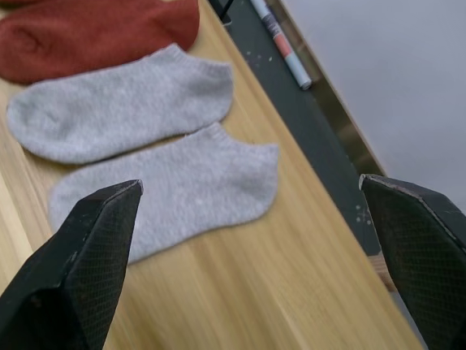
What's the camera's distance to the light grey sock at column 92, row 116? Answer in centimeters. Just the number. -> 23
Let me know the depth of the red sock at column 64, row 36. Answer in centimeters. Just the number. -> 26
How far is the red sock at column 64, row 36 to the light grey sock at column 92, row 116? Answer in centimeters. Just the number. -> 8
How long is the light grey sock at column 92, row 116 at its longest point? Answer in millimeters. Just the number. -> 172
